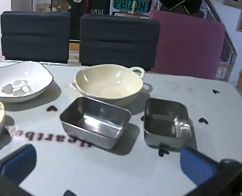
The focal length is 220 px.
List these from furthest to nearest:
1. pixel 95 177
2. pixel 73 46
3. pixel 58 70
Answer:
1. pixel 73 46
2. pixel 58 70
3. pixel 95 177

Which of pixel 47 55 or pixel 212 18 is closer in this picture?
pixel 47 55

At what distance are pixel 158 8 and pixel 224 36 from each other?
2.330ft

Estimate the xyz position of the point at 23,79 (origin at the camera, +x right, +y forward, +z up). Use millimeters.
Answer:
(-302, 637, 57)

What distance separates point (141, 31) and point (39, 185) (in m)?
0.878

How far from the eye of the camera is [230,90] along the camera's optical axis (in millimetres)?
731

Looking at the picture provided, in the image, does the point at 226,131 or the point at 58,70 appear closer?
the point at 226,131

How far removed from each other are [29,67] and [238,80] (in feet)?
8.199

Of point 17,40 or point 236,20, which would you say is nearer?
point 17,40

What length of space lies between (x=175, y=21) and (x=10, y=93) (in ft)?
5.567

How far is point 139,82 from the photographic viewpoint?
59.4cm

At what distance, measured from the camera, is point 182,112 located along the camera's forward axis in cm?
53.3

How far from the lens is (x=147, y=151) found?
18.09 inches

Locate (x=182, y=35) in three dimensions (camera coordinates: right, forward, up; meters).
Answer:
(0.575, 1.943, 0.582)

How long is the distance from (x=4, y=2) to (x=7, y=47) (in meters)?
1.262

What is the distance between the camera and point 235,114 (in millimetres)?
613

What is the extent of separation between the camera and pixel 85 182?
0.375 m

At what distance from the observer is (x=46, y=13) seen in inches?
39.53

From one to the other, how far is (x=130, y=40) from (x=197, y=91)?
49.7 centimetres

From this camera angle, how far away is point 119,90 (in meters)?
0.642

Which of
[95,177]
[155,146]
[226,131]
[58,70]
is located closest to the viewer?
[95,177]

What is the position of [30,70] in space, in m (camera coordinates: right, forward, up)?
(-0.280, 0.643, 0.086)

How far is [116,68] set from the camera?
2.142ft
